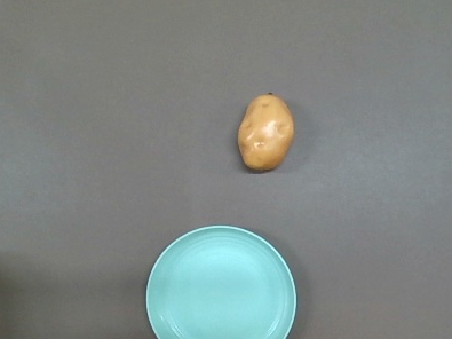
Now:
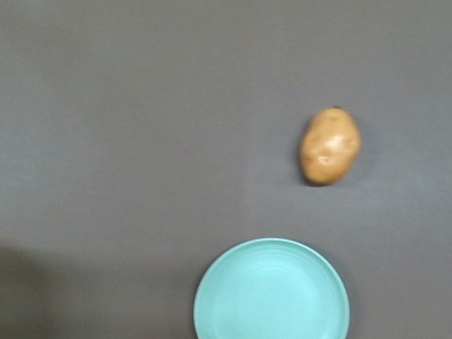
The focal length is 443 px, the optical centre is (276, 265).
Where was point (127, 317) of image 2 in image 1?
[84, 312]
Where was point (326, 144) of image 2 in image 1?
[260, 131]
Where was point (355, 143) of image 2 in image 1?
[288, 128]
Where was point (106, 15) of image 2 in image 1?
[43, 18]
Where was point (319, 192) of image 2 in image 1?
[261, 178]
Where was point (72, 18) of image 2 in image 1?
[10, 23]
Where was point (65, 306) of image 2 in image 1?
[24, 304]
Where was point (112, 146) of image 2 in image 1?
[58, 145]
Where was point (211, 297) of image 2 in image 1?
[162, 287]
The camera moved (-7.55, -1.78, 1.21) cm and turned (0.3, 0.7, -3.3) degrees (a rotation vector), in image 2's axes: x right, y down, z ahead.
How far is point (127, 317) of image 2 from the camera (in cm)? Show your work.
In image 1: (84, 312)
Lens distortion: small
With the camera's turn undone = (84, 312) rotated by (-0.3, -0.7, 3.3) degrees = (75, 303)
Disparity in x = 75 - 127 = -52 px
Pixels from centre = 75 - 276 = -201 px
Depth = (focal length × move right - pixels from centre × move ahead) / disparity = (443 × (-7.55) - (-201) × 1.21) / (-52) = (-3344.65 - (-243.21)) / (-52) = -3101.44 / (-52) = 59.6 cm
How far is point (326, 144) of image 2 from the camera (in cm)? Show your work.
In image 1: (260, 131)
Lens distortion: small
With the camera's turn undone = (260, 131) rotated by (-0.3, -0.7, 3.3) degrees = (262, 133)
Disparity in x = 262 - 326 = -64 px
Pixels from centre = 262 - 276 = -14 px
Depth = (focal length × move right - pixels from centre × move ahead) / disparity = (443 × (-7.55) - (-14) × 1.21) / (-64) = (-3344.65 - (-16.94)) / (-64) = -3327.71 / (-64) = 52.0 cm
